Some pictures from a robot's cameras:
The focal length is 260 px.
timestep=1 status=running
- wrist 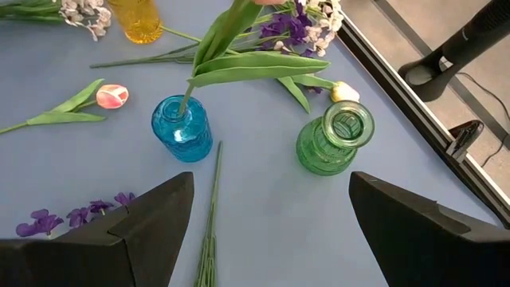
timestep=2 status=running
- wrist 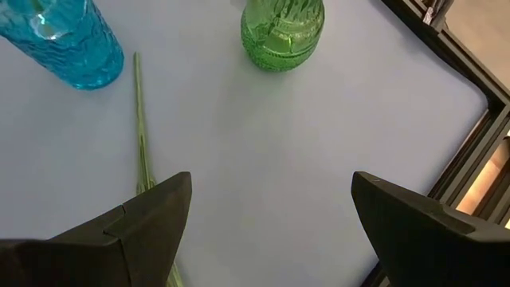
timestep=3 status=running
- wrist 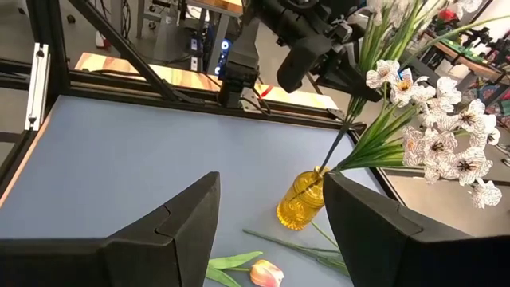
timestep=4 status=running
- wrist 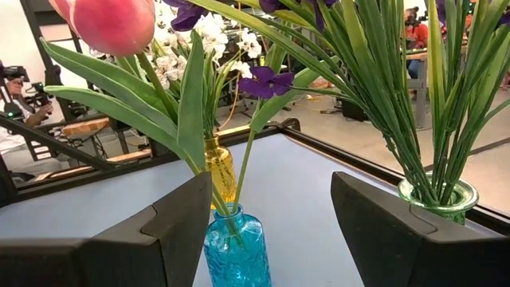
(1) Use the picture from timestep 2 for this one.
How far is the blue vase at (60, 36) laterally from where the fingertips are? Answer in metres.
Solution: left: 0.141 metres
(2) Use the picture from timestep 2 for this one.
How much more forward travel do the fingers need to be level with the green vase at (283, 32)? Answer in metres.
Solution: 0.126 metres
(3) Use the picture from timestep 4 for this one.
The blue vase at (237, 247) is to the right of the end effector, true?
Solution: no
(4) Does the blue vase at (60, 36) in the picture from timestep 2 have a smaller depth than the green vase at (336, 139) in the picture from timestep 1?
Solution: yes
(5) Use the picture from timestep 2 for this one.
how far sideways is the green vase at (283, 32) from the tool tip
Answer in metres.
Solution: right: 0.012 metres
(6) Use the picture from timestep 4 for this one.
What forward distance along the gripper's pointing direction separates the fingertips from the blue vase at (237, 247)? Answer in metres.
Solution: 0.103 metres
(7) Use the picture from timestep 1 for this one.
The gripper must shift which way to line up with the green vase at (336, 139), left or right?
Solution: right
